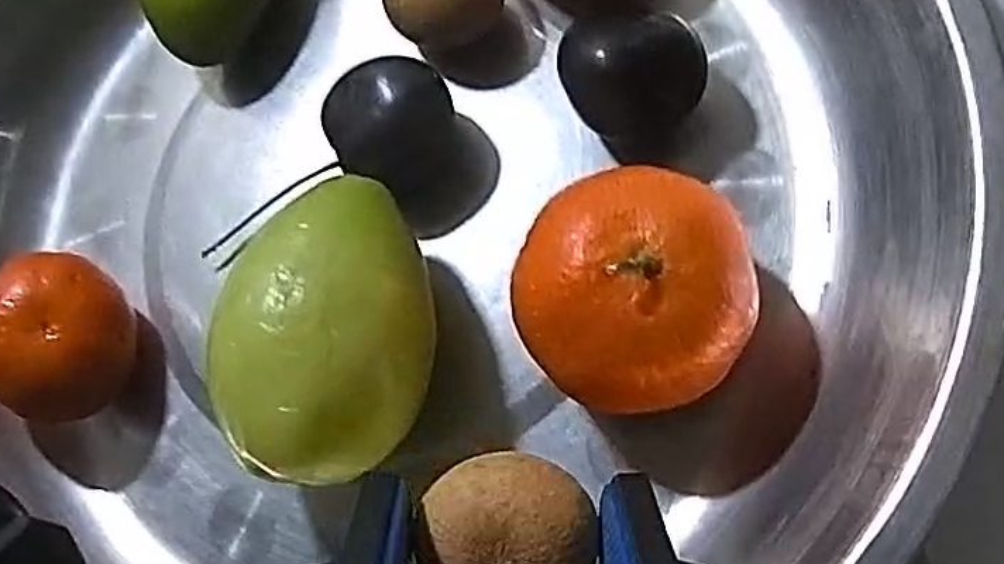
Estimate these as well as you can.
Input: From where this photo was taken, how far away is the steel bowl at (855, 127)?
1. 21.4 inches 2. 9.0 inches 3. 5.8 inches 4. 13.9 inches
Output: 3.
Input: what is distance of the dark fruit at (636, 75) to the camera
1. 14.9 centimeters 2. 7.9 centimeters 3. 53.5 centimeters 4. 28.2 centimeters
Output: 1.
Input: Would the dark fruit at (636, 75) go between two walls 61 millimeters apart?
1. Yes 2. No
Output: 1.
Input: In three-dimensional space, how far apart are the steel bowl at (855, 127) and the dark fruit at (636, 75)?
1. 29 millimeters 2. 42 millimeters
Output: 2.
